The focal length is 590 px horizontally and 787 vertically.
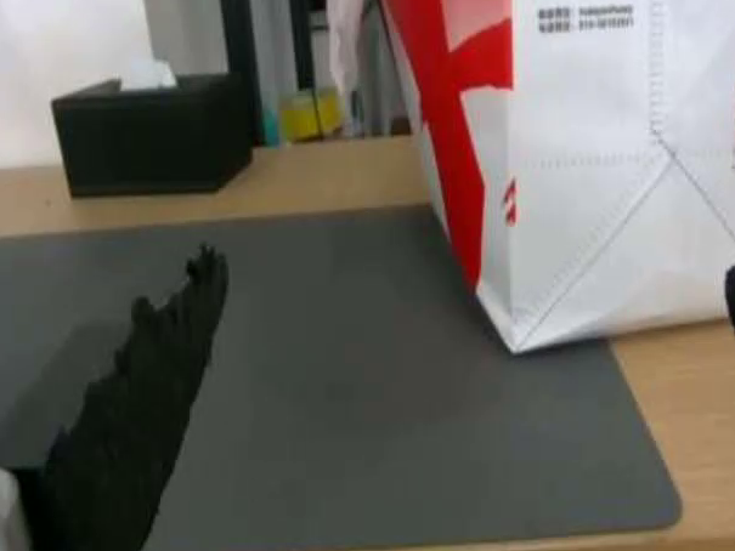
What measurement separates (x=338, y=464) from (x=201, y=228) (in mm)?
369

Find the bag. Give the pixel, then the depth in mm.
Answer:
[618, 83], 346 mm

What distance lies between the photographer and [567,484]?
310mm

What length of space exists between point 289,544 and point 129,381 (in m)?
0.232

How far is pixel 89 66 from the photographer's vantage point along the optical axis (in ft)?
3.018

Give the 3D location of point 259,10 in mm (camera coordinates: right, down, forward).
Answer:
(-210, -391, 1179)

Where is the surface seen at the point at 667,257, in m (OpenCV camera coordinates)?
(0.196, -0.009, 0.372)

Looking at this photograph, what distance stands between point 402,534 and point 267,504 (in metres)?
0.078

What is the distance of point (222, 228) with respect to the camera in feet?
2.128

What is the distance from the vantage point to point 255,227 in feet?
2.120

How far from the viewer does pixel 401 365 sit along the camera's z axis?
16.29 inches

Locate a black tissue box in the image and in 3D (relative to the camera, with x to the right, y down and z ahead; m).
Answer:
[152,134], at (-0.260, -0.130, 0.745)

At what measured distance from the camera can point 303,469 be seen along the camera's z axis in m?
0.347

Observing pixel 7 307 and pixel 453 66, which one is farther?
pixel 7 307

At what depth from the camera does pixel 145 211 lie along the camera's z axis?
2.373 ft

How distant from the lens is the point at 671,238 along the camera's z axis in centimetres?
36.9

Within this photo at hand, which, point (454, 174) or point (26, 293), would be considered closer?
point (454, 174)

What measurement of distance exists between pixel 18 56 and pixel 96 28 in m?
0.126

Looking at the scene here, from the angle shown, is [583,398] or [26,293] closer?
[583,398]
